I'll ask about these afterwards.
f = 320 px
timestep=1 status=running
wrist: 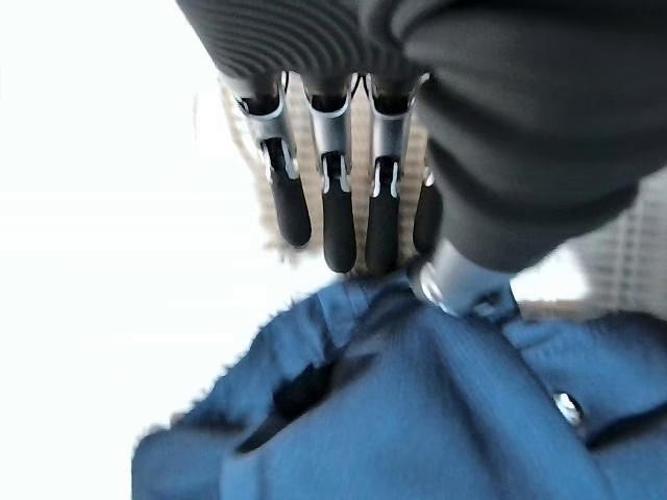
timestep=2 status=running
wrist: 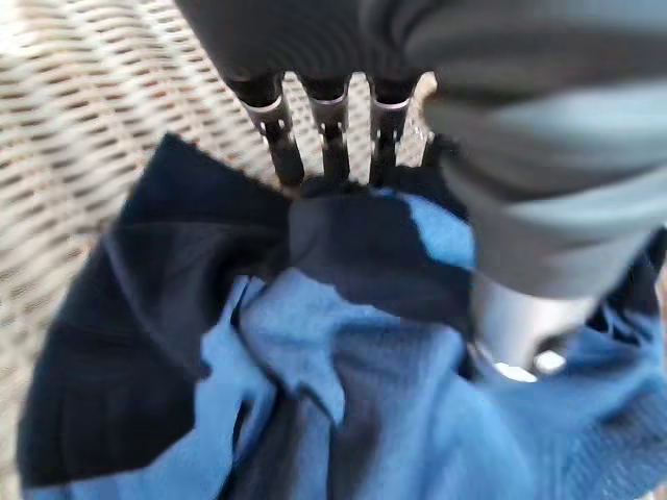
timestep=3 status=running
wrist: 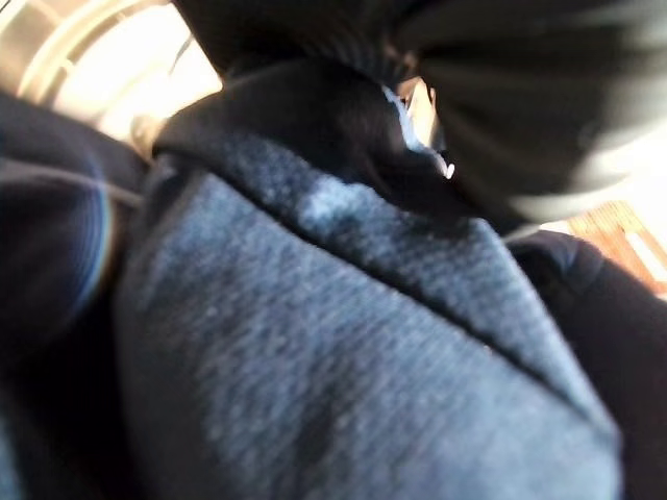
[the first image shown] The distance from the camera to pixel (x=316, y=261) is 6 in.
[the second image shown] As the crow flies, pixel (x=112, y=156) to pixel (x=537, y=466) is 8 in.
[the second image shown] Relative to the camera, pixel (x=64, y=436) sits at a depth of 4 in.
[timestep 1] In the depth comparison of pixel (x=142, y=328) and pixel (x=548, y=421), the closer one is pixel (x=548, y=421).
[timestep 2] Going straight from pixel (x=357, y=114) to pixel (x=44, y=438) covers 10 in.
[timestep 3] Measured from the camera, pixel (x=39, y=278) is 3 in away.
